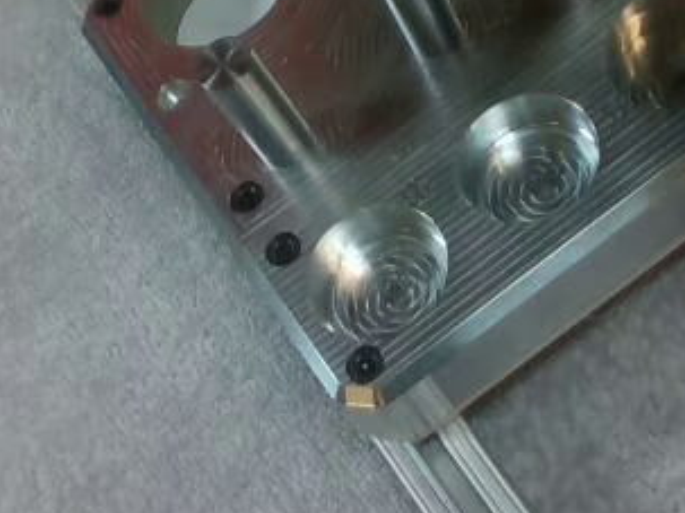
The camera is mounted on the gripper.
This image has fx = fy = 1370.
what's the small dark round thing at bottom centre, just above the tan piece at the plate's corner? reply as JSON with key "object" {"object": "black screw"}
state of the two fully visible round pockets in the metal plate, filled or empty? both empty
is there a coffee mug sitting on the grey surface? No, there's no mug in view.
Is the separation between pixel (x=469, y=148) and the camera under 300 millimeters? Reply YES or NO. NO
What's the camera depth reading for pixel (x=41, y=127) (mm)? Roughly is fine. The distance between the lens and pixel (x=41, y=127) is 520 millimeters.
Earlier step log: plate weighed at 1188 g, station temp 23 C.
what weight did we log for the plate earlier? 1188 g
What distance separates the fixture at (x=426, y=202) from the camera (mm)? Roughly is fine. Seen from the camera, the fixture at (x=426, y=202) lies at a depth of 383 millimeters.
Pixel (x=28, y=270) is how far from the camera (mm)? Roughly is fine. Along the camera's viewing axis, pixel (x=28, y=270) is 494 millimeters out.
